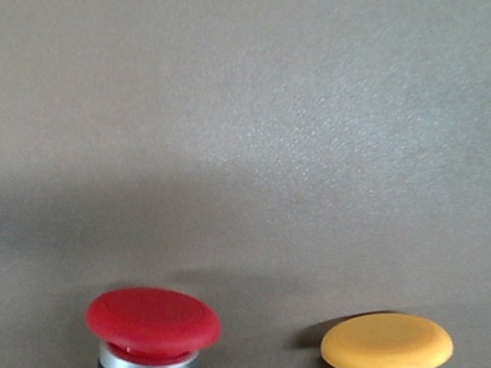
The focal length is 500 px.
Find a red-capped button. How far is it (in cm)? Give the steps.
Pixel: (157, 325)
Edges: (88, 326), (219, 326)
Apparent span = 219 - 88 = 131 px
Actual span: about 3.7 cm
Depth = focal length * actual span / apparent span = 500 * 3.7 / 131 = 14.1 cm
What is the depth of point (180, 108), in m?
0.168
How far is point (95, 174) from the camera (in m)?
0.174
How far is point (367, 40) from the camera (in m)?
0.160
